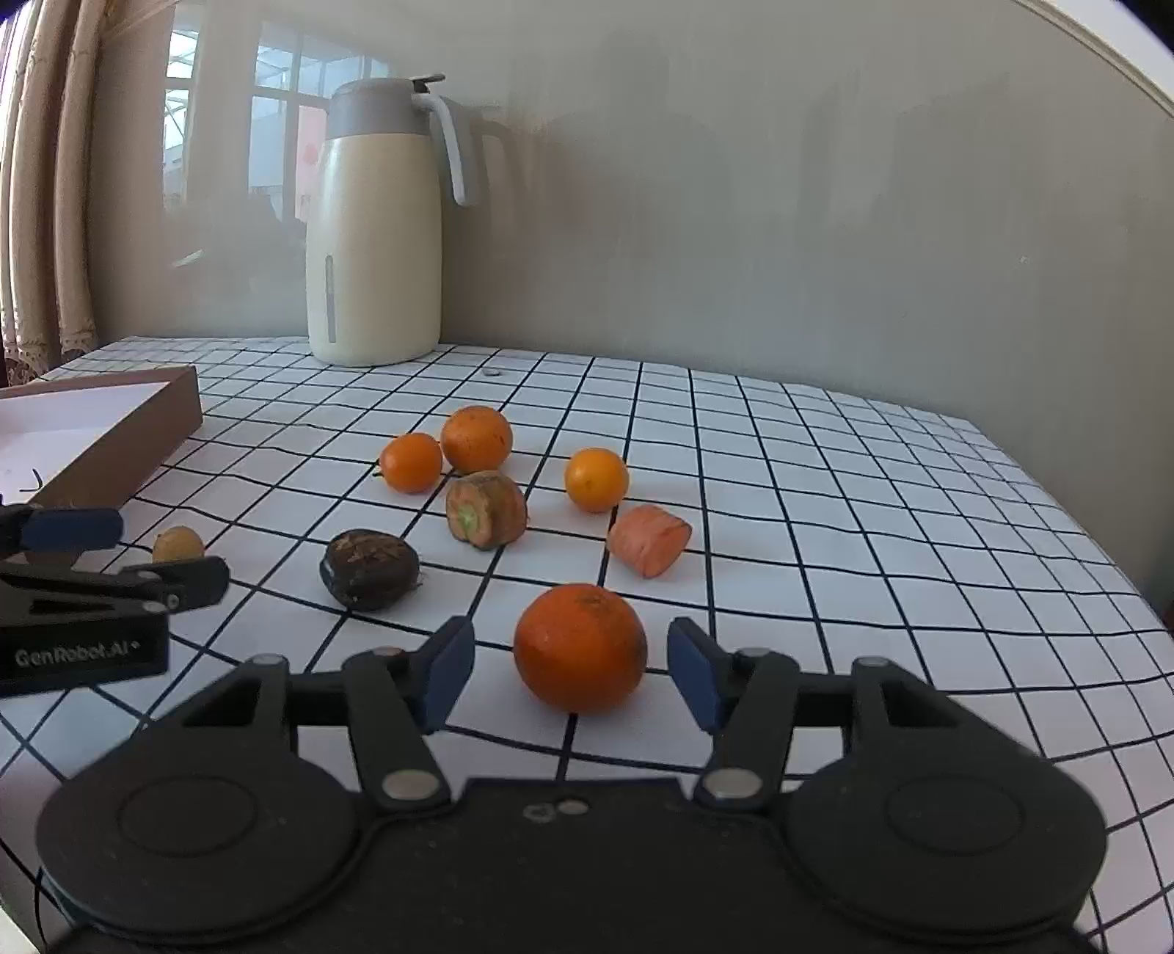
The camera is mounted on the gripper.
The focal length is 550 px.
Verify: width of the cut brownish fruit at column 483, row 505 > 2 cm? Answer: yep
depth of the cut brownish fruit at column 483, row 505
I need it in centimetres. Leave out the unit. Answer: 23.7
Report the depth value at the orange fruit at column 580, row 647. I need it in centimetres. Leave out the unit. Answer: 14.0
